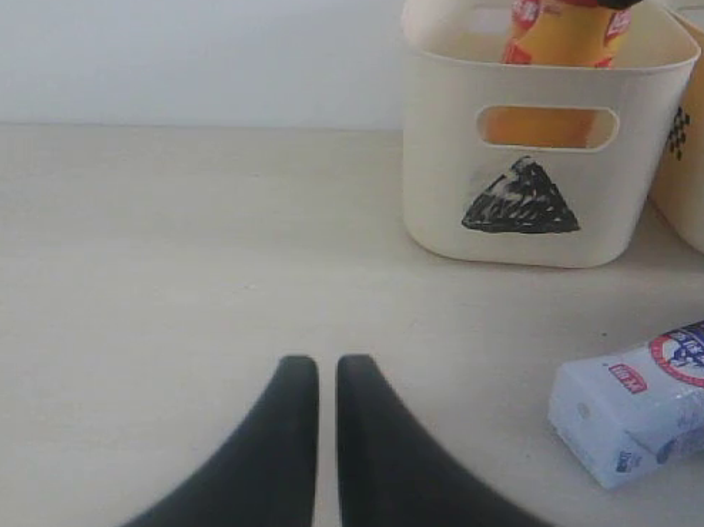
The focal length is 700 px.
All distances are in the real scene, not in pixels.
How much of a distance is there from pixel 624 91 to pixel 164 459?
0.315m

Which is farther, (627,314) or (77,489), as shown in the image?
(627,314)

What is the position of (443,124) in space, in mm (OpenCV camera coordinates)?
(56, -85, 430)

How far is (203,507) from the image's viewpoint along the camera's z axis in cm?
6.9

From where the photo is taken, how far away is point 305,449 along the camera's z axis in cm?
8.6

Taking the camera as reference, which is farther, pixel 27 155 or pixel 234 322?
pixel 27 155

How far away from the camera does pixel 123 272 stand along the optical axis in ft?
1.579

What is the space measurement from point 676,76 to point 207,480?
40.1 centimetres

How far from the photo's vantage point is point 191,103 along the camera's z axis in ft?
2.221

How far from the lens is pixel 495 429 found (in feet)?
1.218

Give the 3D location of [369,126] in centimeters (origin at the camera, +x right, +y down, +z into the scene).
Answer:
(1.7, -13.5, 68.6)

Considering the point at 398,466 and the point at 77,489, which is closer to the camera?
the point at 398,466

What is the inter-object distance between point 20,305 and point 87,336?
6.1cm

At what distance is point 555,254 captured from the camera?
48.6cm

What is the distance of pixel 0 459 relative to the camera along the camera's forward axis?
34.6cm

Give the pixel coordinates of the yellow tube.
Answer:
[562,33]

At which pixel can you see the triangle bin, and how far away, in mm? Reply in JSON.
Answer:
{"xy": [438, 133], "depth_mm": 436}

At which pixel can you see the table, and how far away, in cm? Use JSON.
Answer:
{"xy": [94, 261], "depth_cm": 49.2}

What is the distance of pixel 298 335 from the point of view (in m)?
0.430

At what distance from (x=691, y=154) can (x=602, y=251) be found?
92 millimetres
